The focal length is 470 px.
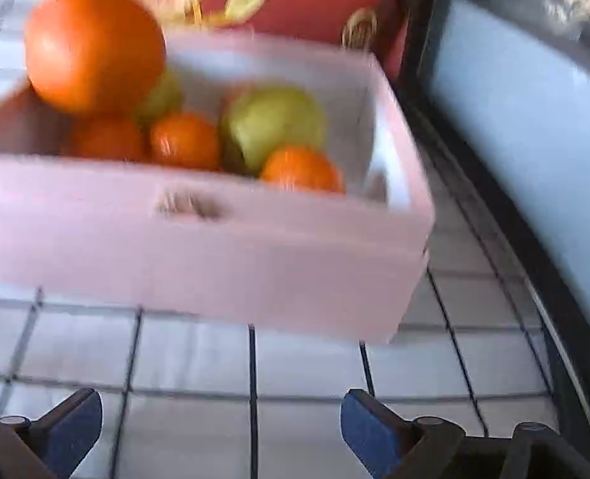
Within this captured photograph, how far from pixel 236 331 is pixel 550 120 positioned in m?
0.19

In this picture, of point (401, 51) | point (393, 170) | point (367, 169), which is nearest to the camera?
point (393, 170)

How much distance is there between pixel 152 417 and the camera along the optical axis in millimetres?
153

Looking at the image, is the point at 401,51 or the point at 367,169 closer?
the point at 367,169

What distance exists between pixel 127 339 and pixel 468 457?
5.58 inches

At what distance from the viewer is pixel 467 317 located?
0.22 m

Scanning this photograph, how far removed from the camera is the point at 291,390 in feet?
0.57

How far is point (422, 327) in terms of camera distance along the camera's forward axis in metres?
0.21

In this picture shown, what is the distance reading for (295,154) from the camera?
0.724 feet

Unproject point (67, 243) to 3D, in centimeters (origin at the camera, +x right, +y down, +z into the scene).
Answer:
(-8.8, 0.0, 16.9)

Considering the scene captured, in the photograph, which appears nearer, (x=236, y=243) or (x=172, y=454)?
(x=172, y=454)

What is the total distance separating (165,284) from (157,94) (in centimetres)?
11.8

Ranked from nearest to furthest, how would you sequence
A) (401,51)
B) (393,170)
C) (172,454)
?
(172,454) < (393,170) < (401,51)

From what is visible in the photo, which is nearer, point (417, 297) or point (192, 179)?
point (192, 179)

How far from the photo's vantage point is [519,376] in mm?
199

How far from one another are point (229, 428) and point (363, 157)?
7.83 inches

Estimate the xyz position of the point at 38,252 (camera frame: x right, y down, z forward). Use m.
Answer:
(-0.103, 0.004, 0.172)

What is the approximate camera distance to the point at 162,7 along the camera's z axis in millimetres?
307

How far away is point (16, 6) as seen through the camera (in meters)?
0.35

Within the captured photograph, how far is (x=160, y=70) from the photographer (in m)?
0.22

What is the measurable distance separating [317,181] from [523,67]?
5.72 inches

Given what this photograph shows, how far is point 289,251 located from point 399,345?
72mm

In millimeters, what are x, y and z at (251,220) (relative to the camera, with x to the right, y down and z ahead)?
(-15, -6, 162)
